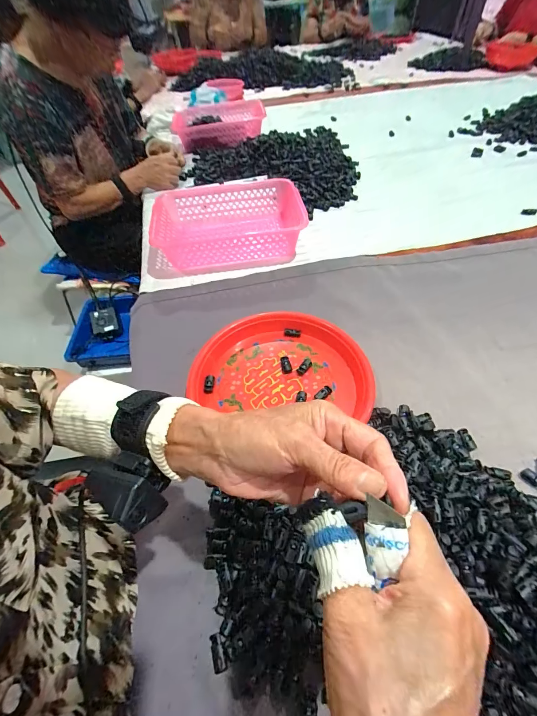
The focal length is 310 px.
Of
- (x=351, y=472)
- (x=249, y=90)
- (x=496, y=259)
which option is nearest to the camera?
(x=351, y=472)

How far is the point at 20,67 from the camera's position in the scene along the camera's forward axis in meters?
0.66

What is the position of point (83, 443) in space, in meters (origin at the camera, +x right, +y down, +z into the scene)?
(-0.163, 0.075, 0.277)

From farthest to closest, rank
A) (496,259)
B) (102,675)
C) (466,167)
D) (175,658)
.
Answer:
(466,167) → (496,259) → (175,658) → (102,675)

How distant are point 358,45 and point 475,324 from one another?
8.163ft

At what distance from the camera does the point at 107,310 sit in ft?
3.16

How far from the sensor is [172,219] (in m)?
0.74

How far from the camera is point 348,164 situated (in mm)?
873

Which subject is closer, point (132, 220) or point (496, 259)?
point (496, 259)

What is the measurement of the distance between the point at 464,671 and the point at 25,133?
1.06m

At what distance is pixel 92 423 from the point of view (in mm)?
261

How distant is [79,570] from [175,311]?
1.361 ft

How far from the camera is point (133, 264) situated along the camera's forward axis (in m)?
0.96

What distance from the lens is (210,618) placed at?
311 mm

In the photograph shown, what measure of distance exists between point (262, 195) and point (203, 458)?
2.262 ft

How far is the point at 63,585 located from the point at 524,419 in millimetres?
556

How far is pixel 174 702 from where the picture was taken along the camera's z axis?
0.904ft

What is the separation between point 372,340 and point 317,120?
1.09 metres

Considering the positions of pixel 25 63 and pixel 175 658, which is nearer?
pixel 175 658

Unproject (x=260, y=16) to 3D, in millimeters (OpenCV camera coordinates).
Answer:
(-45, -1855, 1706)

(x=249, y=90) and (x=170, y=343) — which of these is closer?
(x=170, y=343)

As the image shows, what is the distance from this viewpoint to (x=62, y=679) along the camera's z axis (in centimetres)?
23.7

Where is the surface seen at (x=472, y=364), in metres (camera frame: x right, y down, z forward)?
(0.318, 0.011, 0.489)
